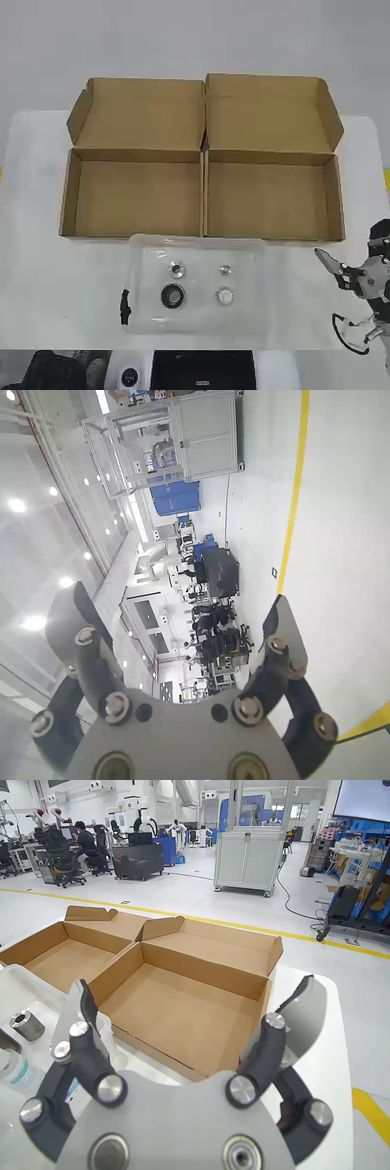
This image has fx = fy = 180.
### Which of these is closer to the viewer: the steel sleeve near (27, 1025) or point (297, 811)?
the steel sleeve near (27, 1025)

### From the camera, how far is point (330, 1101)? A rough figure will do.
about 262 mm

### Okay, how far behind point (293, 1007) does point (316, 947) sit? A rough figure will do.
about 1570 mm

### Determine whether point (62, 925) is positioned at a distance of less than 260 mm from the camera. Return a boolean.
false

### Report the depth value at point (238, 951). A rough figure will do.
about 508 mm

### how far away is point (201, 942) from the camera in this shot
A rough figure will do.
about 535 mm

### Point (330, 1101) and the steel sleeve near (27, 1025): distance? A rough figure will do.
about 525 mm

